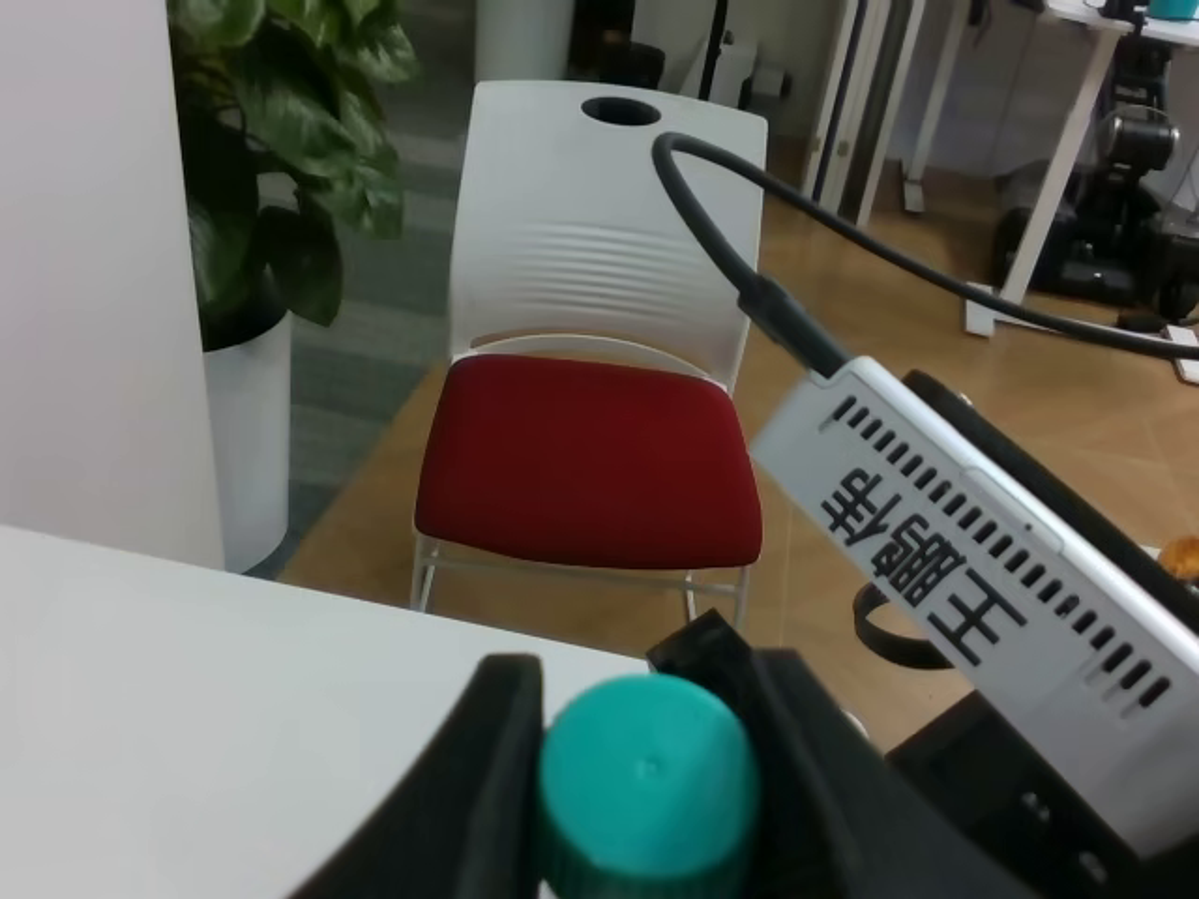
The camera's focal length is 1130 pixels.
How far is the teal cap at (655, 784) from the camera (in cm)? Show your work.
Physical size ≈ 2.0 cm
Opposite edges: (538, 784), (759, 784)
Apparent size = 759 - 538 = 221 px
Depth = focal length * physical size / apparent size = 1130 * 2.0 / 221 = 10.2 cm
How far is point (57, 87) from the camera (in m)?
0.713
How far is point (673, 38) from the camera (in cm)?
369.5
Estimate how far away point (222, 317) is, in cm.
136.5
